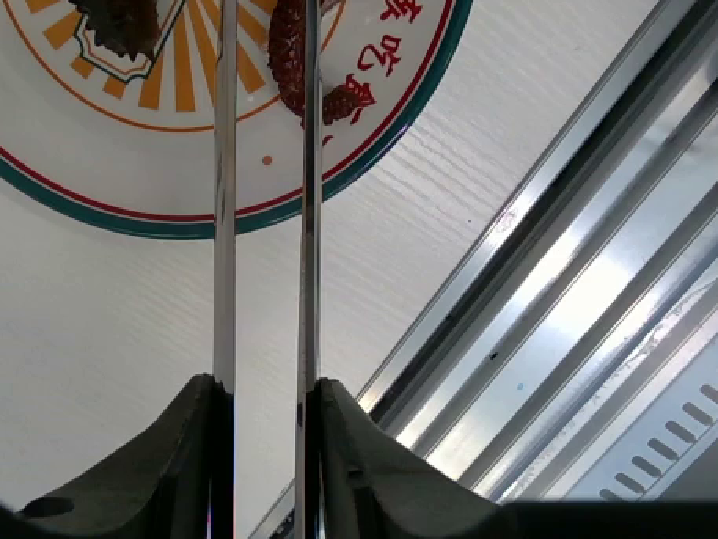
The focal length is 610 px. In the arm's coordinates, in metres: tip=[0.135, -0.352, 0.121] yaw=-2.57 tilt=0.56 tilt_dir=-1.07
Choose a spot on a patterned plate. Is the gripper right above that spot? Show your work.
Patterned plate: pixel (99, 134)
Where the gripper would land: (262, 283)
Error right in the image ≈ -0.059 m
Error up in the image ≈ 0.057 m
Image right, in the arm's axes = (cos(yaw), sin(yaw)) = (cos(-2.57), sin(-2.57)) = (-0.841, -0.541)
Image up, in the arm's axes = (-sin(yaw), cos(yaw)) = (0.541, -0.841)
Move = error right · image right + error up · image up = -0.059 · (-0.841, -0.541) + 0.057 · (0.541, -0.841) = (0.080, -0.016) m
Target = tip + move = (0.135, -0.352) + (0.080, -0.016) = (0.215, -0.368) m
Distance to move = √(0.080² + (-0.016)²) = 0.082 m
Lined up (within 0.02 m)? 0.082 ≥ 0.02, so no
